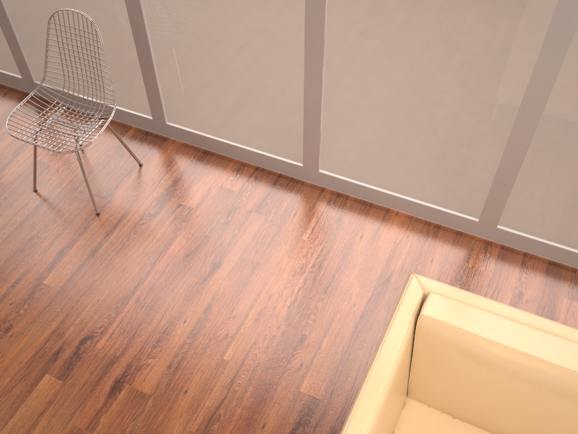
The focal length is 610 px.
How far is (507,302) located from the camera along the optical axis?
304cm

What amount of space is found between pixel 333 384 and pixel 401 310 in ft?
2.72

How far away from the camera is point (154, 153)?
3.81 m

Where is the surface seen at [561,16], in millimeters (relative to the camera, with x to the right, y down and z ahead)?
(1022, -745, 2380)

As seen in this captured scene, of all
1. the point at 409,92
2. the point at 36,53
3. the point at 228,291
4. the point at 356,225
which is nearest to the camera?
the point at 409,92

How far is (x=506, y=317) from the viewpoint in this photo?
6.71 ft

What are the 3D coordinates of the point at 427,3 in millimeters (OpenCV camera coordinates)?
(565, -860, 2579)

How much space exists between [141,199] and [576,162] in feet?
7.50

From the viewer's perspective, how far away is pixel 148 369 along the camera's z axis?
2799 mm

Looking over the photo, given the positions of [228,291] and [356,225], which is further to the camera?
[356,225]

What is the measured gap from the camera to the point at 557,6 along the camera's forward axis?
7.75ft

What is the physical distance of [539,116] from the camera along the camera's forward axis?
2.69m

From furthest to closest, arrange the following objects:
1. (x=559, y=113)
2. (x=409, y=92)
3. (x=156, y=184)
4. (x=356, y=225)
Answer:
(x=156, y=184) > (x=356, y=225) > (x=409, y=92) > (x=559, y=113)

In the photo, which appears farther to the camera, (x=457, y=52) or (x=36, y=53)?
(x=36, y=53)

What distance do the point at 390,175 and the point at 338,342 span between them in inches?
38.2

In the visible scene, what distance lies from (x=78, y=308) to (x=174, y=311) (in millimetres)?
489

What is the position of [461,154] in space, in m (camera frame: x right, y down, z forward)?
(0.84, -0.30, 3.01)

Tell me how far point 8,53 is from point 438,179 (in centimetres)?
284

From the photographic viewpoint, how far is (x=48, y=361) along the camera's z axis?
2832mm

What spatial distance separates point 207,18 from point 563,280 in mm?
2244

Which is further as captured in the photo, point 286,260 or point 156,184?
point 156,184

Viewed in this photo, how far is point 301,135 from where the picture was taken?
11.1 feet

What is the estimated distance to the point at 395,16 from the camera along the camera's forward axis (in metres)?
2.68
